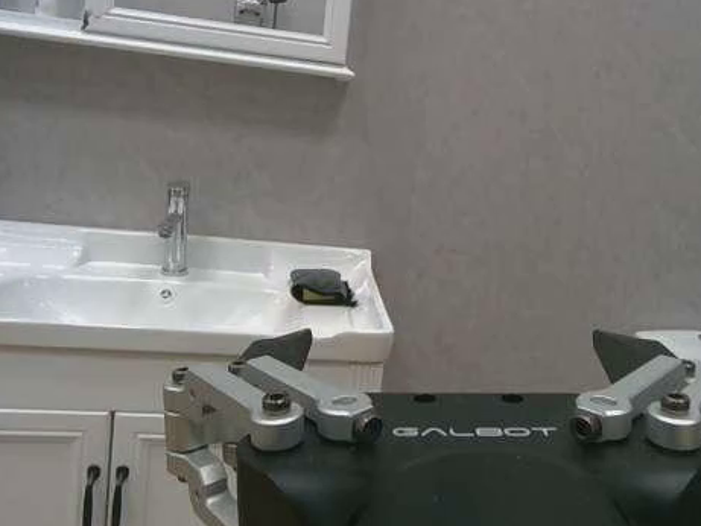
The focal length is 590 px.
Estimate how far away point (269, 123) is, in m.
1.235
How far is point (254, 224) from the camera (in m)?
1.260
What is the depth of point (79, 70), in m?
1.158
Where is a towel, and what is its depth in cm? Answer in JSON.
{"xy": [320, 286], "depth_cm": 110.0}
